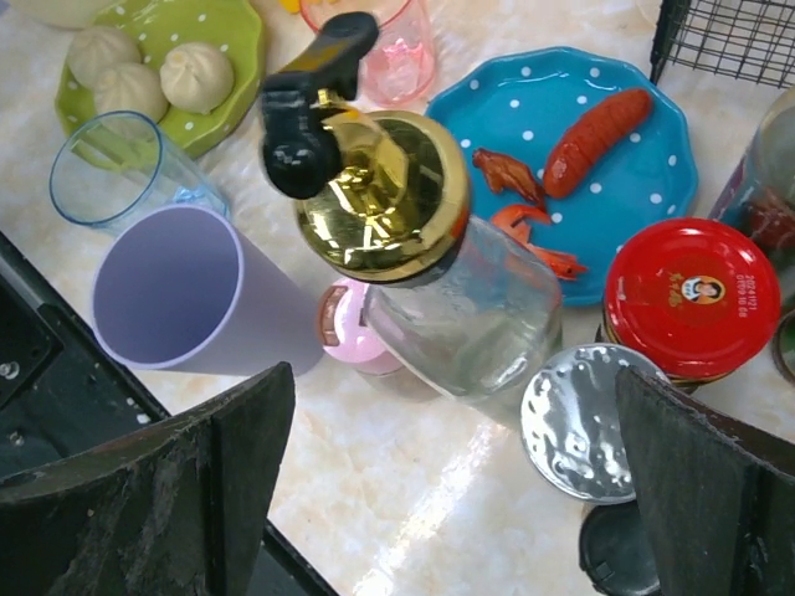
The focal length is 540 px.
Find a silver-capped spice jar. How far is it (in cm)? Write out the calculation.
Position in the image: (570, 425)
Edge pixels: (565, 492), (608, 344)
Apparent size = √((608 - 565)² + (492 - 344)²) = 154 px
Physical size ≈ 5.5 cm
Depth = focal length · physical size / apparent size = 540 · 5.5 / 154 = 19.3 cm
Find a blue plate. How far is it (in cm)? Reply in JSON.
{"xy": [508, 111], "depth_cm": 39.5}
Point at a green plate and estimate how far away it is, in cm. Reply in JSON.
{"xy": [198, 130], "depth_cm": 44.4}
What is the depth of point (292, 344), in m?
0.33
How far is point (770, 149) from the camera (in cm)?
19.0
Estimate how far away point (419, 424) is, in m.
0.35
